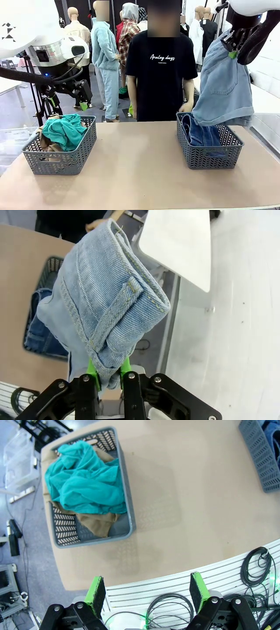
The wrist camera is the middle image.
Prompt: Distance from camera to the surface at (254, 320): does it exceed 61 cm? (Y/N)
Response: Y

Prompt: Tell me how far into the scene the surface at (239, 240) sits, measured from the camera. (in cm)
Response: 134.0 cm

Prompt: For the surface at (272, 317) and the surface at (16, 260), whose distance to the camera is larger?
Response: the surface at (272, 317)

